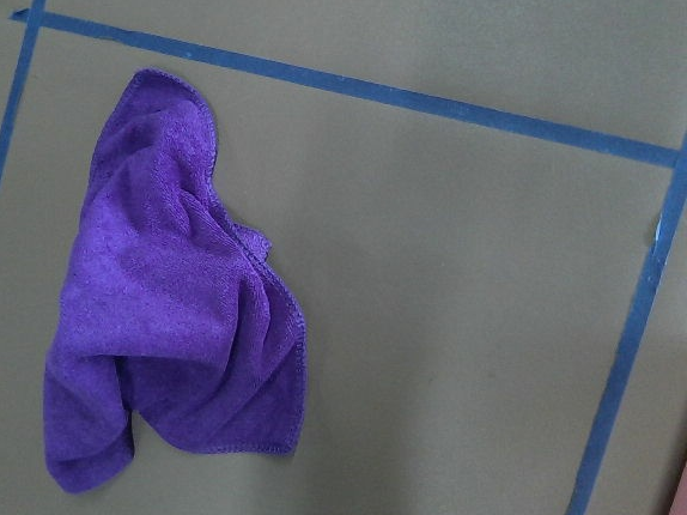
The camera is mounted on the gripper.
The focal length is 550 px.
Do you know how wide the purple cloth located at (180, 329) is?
The purple cloth located at (180, 329): about 116 millimeters.

